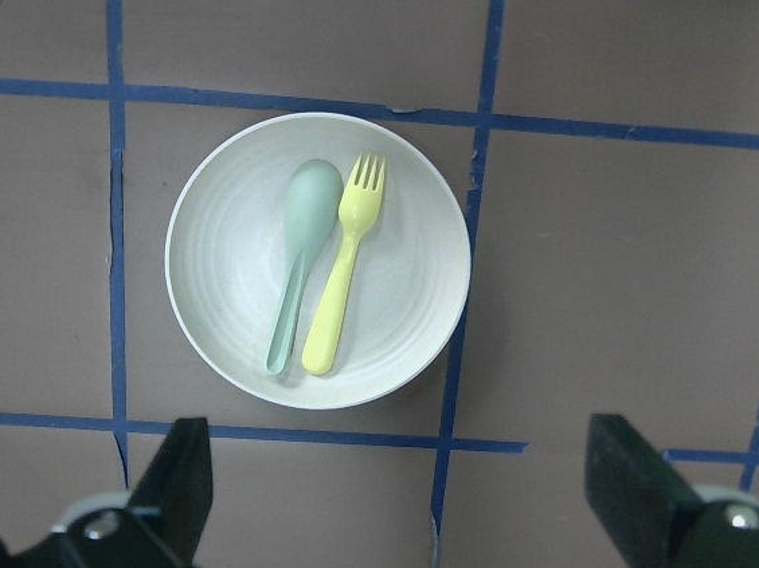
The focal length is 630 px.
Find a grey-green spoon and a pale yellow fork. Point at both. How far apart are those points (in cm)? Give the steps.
Grey-green spoon: pixel (296, 249), depth ~ 41.3 cm
Pale yellow fork: pixel (343, 285), depth ~ 42.3 cm
Gap across the image ~ 3.9 cm
Depth gap = 42.3 - 41.3 = 1.0 cm
Total distance = sqrt(gap across the image**2 + depth gap**2) = sqrt(3.9**2 + 1.0**2) = 4.0 cm
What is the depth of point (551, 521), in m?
0.486
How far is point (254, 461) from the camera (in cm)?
46.6
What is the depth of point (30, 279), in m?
0.426
